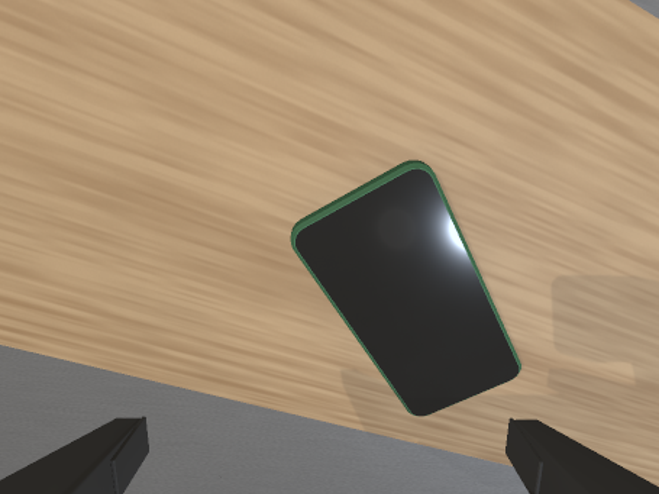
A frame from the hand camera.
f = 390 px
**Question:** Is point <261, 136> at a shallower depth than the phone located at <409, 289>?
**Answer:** yes

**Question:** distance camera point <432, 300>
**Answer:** 19.1 centimeters

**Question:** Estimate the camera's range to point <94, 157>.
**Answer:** 16.0 centimeters

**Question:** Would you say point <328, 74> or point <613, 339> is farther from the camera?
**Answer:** point <613, 339>

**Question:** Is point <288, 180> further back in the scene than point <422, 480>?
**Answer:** no

